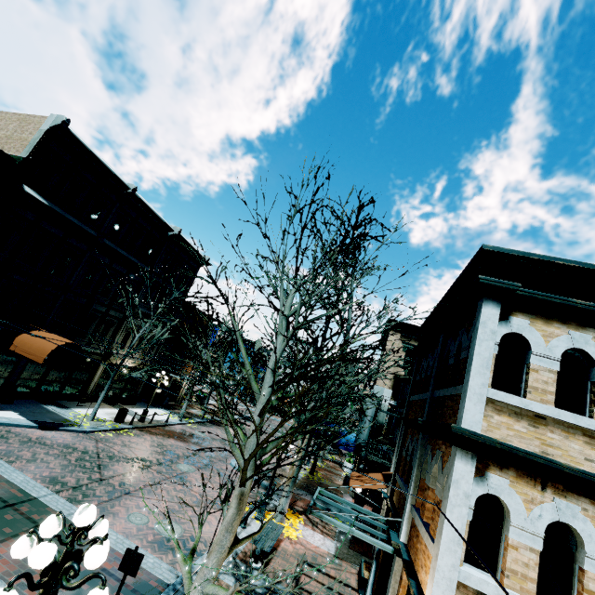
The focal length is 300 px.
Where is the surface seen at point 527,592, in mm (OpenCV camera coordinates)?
(3390, 4349, 4383)

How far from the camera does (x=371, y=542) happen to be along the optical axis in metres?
7.96

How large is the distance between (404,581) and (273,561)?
6000 millimetres

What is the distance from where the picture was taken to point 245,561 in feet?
33.1

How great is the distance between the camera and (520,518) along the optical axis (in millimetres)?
4672

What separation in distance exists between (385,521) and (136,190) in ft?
73.3

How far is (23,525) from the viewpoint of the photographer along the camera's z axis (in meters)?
8.37

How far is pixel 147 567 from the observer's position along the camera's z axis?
27.8 ft

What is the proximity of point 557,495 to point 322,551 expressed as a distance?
37.1ft

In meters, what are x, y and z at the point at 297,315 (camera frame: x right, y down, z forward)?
(0.01, 0.33, 5.47)

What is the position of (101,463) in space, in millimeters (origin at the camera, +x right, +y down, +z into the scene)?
(-8880, 7530, 13500)

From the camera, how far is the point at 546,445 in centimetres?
493

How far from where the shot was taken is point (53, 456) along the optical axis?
12.6 metres

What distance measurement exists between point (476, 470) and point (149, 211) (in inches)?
923

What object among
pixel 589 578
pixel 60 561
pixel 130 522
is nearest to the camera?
pixel 60 561

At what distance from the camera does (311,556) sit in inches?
468

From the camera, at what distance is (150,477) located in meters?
13.8

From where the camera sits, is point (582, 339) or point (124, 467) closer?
point (582, 339)

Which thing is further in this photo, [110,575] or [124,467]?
[124,467]

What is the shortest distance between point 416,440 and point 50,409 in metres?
19.9

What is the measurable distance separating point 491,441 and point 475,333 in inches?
74.3

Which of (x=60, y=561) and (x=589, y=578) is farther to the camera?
(x=589, y=578)

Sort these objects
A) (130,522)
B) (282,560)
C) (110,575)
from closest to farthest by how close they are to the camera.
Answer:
(110,575) < (130,522) < (282,560)
